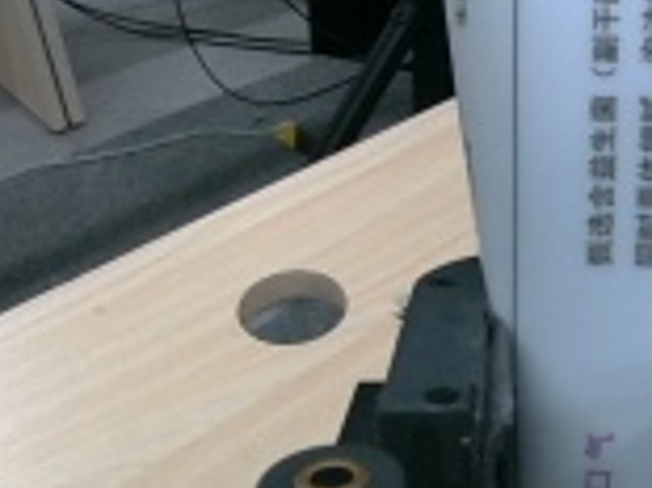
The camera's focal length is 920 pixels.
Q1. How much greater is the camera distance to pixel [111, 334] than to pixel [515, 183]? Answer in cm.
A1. 35.2 centimetres

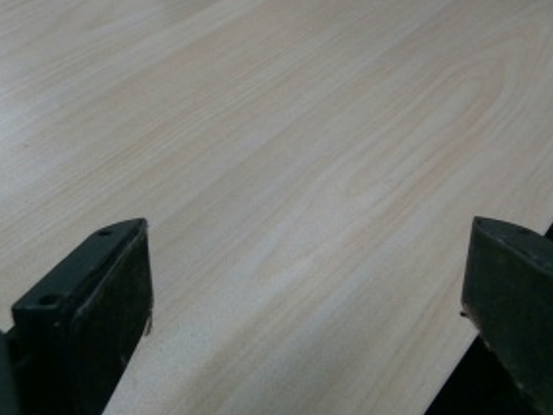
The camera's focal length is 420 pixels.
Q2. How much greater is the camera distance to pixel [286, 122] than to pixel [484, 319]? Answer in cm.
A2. 10.2 centimetres

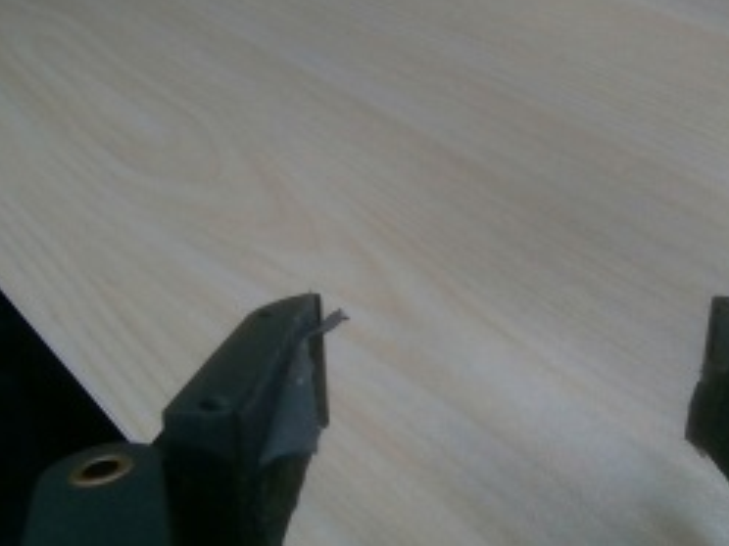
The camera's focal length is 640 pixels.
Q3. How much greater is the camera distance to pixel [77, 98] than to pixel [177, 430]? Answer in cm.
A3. 16.8 centimetres

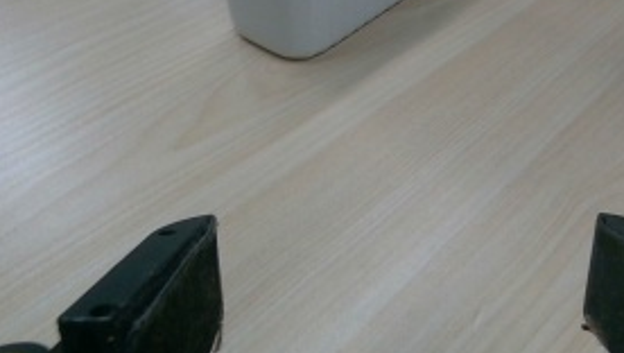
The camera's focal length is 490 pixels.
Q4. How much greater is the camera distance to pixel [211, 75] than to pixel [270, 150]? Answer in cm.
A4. 4.5 centimetres

